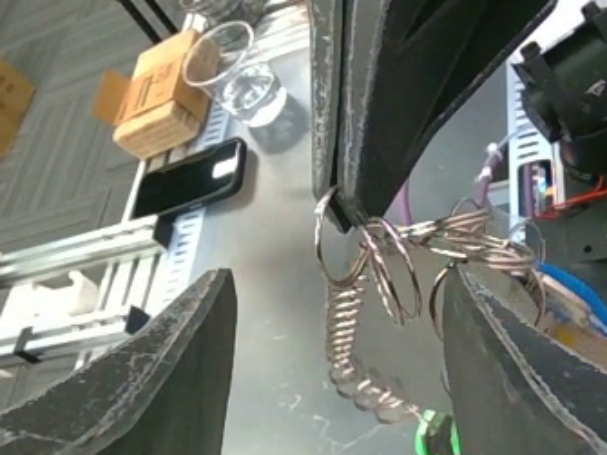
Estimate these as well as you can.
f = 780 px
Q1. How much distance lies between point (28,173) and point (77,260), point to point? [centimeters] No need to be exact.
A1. 202 cm

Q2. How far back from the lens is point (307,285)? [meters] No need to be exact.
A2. 0.71 m

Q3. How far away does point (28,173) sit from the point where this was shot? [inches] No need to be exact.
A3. 109 in

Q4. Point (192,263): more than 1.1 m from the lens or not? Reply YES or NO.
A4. NO

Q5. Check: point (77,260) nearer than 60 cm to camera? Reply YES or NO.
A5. NO

